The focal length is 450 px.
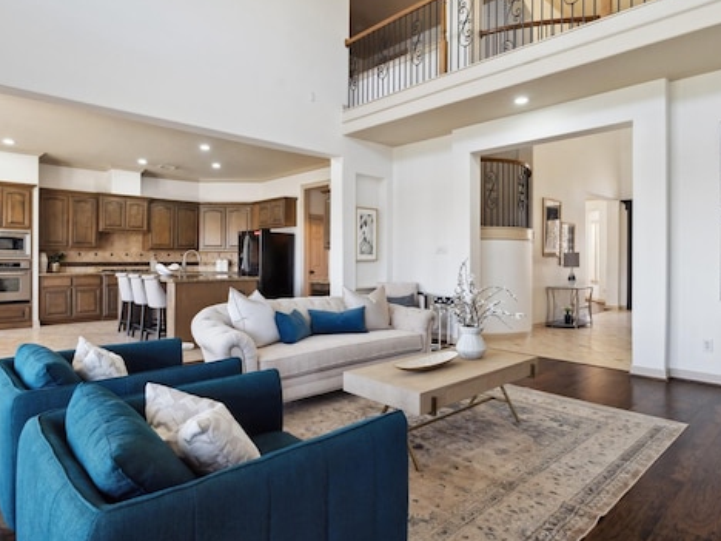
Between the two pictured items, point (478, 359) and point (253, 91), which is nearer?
point (478, 359)

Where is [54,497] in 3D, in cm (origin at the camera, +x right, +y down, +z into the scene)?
(-70, 52, 101)

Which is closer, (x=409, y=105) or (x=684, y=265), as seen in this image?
(x=684, y=265)

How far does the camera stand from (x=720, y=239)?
4303 millimetres

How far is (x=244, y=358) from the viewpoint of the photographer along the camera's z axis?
3141 mm

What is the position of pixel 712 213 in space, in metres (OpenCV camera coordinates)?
(3.32, -0.55, 4.33)

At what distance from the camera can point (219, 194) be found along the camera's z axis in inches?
398

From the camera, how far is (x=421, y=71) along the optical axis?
604 centimetres

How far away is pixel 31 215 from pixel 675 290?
924 centimetres

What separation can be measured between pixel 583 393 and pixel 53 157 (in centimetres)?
891

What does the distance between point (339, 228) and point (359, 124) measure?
1450mm

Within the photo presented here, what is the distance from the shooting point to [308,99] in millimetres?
5810

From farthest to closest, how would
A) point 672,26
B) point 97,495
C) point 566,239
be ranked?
point 566,239, point 672,26, point 97,495

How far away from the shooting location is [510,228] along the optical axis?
22.4ft

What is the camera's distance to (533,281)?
793 cm

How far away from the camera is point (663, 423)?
3307 millimetres

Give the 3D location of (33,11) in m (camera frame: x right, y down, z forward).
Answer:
(-2.82, -2.23, 3.68)

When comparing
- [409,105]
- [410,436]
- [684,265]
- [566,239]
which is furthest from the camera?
[566,239]

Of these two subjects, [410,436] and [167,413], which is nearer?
[167,413]

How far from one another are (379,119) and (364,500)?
5087mm

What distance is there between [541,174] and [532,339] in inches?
126

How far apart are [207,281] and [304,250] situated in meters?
3.26

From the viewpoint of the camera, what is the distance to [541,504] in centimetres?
222
